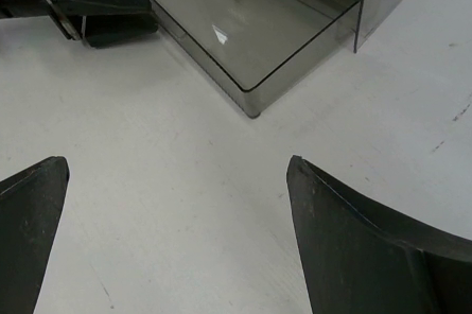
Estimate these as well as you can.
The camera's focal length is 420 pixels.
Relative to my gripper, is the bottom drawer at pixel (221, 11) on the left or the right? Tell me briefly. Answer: Confirmed: right.
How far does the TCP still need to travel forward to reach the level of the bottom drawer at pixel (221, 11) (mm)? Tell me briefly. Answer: Around 289 mm to go.
